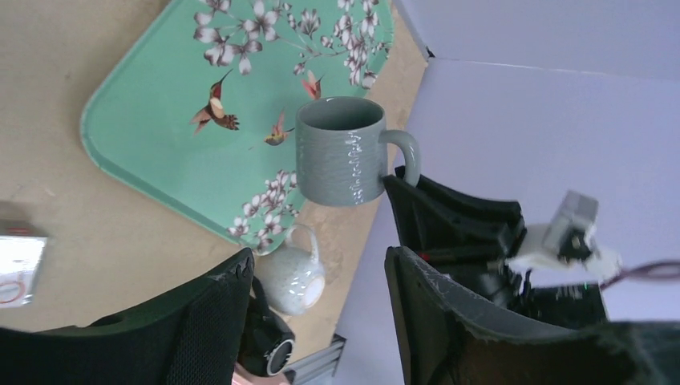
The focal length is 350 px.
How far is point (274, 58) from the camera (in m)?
0.415
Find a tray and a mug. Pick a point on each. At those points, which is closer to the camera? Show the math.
Tray: at (206, 160), depth ≈ 38.0 cm
Mug: at (343, 135), depth ≈ 31.0 cm
Compare the depths: 31.0 < 38.0
Answer: mug
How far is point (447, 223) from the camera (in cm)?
30.7
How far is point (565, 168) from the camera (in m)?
0.680
